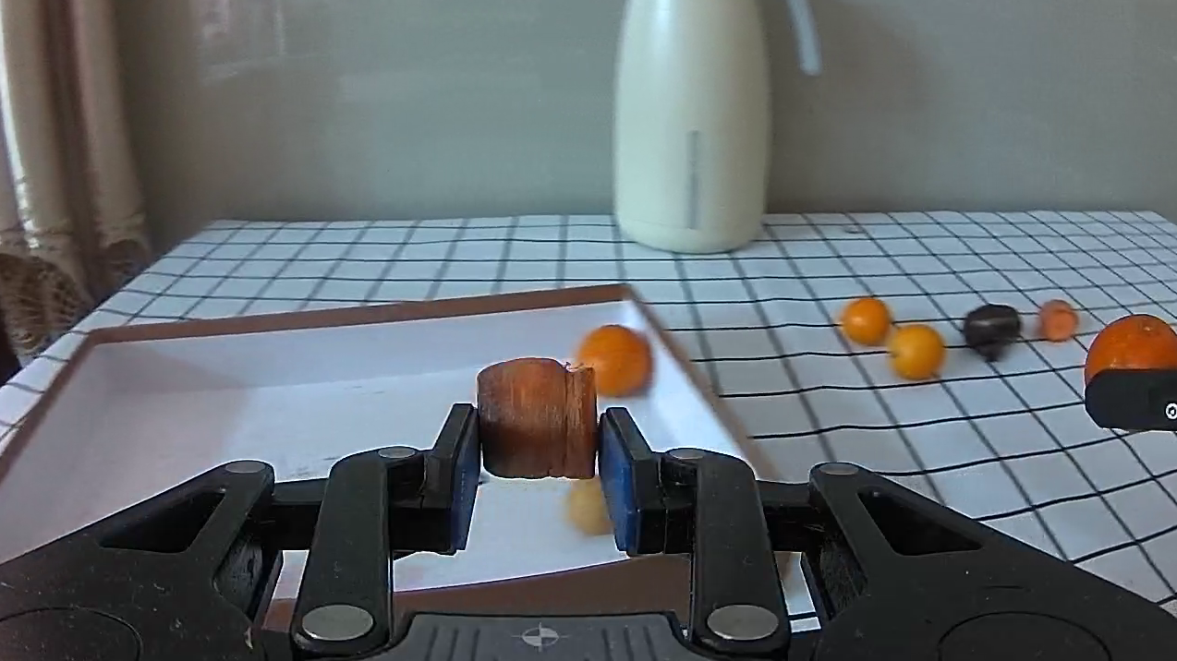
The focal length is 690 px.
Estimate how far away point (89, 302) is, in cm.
62.4
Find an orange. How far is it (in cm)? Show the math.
Pixel: (621, 359)
Edges: (576, 360), (651, 360)
Span in the image = 651 - 576 = 75 px
Actual span ~ 4.0 cm
Depth = focal length * actual span / span in the image = 690 * 4.0 / 75 = 36.8 cm
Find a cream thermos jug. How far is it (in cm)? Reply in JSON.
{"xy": [692, 117], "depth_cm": 52.3}
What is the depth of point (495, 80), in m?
0.652
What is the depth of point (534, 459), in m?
0.138
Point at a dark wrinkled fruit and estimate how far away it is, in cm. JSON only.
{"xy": [990, 326], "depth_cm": 37.4}
